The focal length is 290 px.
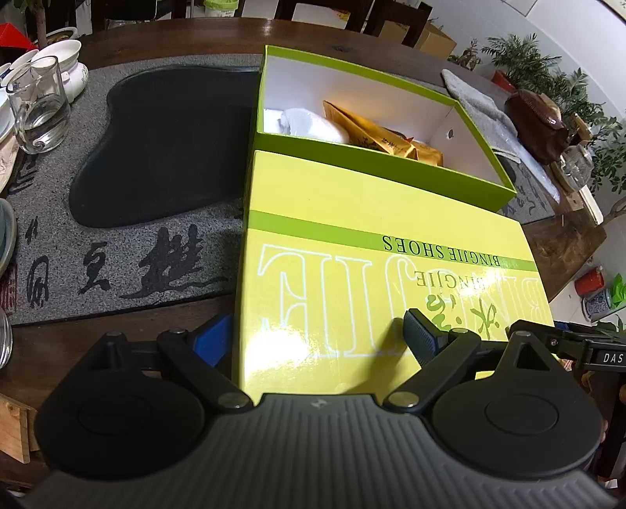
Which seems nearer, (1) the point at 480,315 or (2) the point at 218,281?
(1) the point at 480,315

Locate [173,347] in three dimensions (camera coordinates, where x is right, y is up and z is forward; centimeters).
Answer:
(-4.7, -3.3, 8.3)

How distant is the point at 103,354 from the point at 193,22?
0.64 meters

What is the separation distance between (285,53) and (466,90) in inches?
23.48

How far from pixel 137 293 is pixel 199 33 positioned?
498mm

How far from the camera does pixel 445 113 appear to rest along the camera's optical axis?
14.78 inches

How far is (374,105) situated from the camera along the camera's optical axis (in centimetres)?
36.2

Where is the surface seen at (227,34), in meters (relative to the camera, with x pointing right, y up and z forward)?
(-0.173, 0.404, 0.429)

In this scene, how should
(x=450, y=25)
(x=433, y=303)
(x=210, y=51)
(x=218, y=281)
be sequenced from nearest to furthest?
(x=433, y=303) → (x=218, y=281) → (x=210, y=51) → (x=450, y=25)

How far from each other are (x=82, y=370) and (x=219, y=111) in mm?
337

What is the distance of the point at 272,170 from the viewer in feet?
0.55

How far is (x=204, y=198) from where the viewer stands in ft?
0.85

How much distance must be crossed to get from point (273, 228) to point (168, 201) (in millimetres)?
155

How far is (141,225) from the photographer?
8.90 inches

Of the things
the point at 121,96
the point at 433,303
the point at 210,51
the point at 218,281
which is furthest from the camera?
the point at 210,51

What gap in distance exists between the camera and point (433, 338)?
0.11 meters

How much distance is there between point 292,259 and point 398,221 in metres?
0.07

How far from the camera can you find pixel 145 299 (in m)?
0.20

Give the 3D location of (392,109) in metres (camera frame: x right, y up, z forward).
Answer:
(0.104, 0.192, 0.369)

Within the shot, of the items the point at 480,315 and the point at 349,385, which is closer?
the point at 349,385

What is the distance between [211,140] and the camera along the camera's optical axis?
0.30 metres

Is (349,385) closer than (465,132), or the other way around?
(349,385)

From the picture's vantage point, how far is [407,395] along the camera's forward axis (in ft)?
0.21
